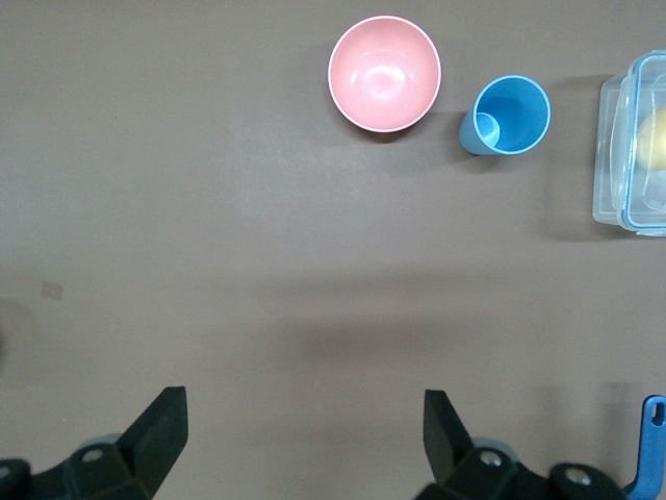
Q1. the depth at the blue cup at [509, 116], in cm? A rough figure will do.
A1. 50 centimetres

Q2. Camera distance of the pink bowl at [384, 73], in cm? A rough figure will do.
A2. 52 centimetres

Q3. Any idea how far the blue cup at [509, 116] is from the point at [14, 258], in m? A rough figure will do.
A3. 0.70 metres

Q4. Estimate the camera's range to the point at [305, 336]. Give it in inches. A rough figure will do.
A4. 22 inches

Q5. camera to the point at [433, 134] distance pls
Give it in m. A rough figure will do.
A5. 0.54 metres

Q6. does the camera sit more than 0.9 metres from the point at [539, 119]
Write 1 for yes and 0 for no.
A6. 0

